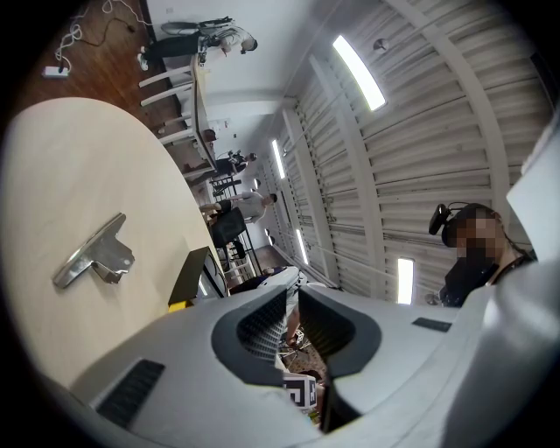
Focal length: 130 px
Question: What's the as-the-crow-flies distance from the spot at pixel (x=312, y=139) to the container located at (x=188, y=276)? Use cm. A rough figure will do. Leave out the unit.
Answer: 339

Question: Which one's nearer, the container located at (x=188, y=276) or the spot at pixel (x=378, y=223)?
Answer: container located at (x=188, y=276)

Question: How far does the spot at pixel (x=333, y=132) sit from the spot at pixel (x=267, y=245)? Use cm. A rough figure will do. Leave out the unit.
Answer: 342

